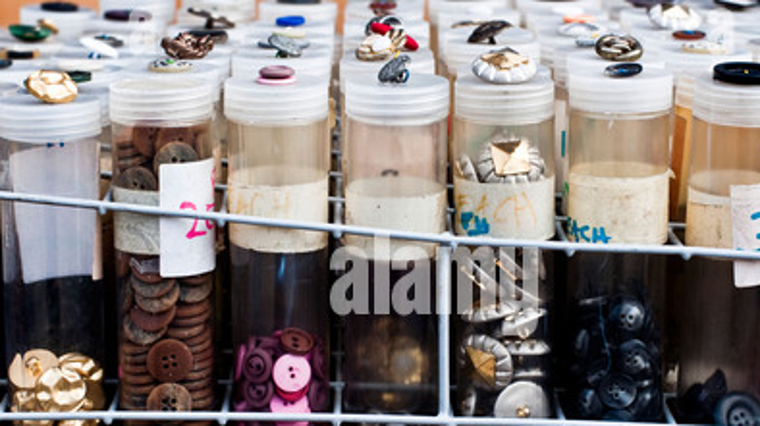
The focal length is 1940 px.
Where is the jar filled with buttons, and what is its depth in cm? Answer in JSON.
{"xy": [502, 313], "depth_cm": 62.4}
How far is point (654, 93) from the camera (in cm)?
61.9
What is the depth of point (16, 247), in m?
0.632
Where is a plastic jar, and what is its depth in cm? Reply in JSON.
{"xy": [166, 320], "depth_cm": 62.2}
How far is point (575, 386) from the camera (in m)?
0.639
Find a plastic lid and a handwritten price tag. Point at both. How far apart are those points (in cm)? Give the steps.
Plastic lid: pixel (161, 101), depth ≈ 60.8 cm
Handwritten price tag: pixel (188, 232), depth ≈ 61.4 cm
Difference across the image ≈ 4.2 cm
Depth difference = 61.4 - 60.8 = 0.6 cm
Total distance = √(difference across the image² + depth difference²) = √(4.2² + 0.6²) = 4.2 cm
